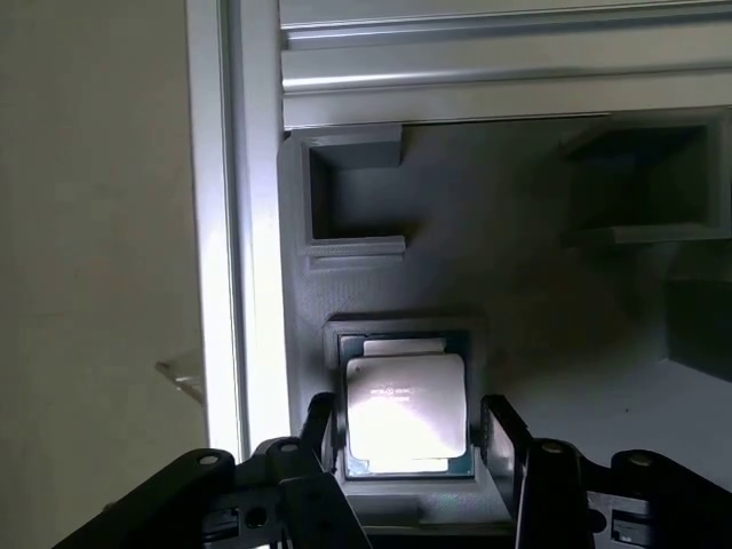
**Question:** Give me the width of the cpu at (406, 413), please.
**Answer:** 42 millimetres.

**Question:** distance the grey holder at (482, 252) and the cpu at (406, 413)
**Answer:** 65 millimetres.

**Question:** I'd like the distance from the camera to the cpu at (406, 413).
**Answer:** 158 millimetres.

